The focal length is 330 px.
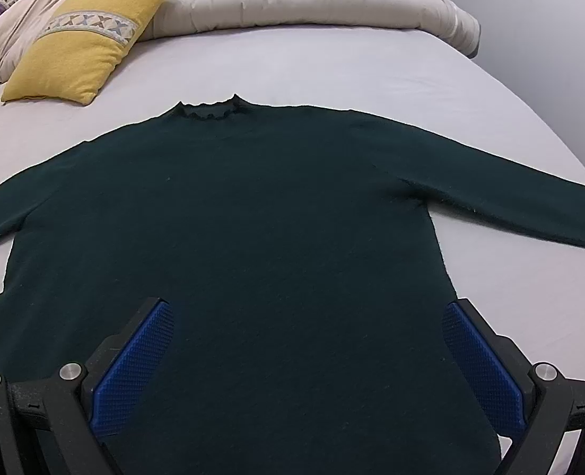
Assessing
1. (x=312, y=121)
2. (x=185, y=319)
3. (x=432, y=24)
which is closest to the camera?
(x=185, y=319)

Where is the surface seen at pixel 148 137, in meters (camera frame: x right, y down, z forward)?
(-0.194, -0.130, 0.399)

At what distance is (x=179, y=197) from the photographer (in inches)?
12.78

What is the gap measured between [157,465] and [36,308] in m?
0.181

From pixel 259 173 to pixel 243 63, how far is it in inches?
14.80

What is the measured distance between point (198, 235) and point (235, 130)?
0.187m

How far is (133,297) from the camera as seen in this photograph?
0.240 metres

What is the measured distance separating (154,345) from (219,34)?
846 mm

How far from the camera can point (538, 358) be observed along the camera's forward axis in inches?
8.92

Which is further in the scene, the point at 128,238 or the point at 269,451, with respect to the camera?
the point at 128,238

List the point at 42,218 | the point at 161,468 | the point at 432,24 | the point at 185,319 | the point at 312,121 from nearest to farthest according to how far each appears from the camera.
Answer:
the point at 161,468, the point at 185,319, the point at 42,218, the point at 312,121, the point at 432,24

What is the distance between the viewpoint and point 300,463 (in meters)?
0.173

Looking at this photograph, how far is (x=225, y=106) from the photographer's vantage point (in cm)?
44.9

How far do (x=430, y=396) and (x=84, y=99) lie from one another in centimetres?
69.5

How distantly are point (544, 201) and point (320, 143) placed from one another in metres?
0.305

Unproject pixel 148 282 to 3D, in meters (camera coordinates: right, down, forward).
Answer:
(-0.117, 0.039, 0.250)

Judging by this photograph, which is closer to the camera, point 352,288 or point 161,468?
point 161,468

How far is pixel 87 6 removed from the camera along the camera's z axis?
1.710ft

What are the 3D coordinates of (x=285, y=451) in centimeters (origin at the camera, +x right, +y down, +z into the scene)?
(-0.6, 13.7, 17.8)

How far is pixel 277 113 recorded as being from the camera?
0.445m

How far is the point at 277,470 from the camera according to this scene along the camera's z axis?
170mm

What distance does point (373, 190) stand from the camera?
345 millimetres

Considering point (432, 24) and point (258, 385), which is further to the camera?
point (432, 24)
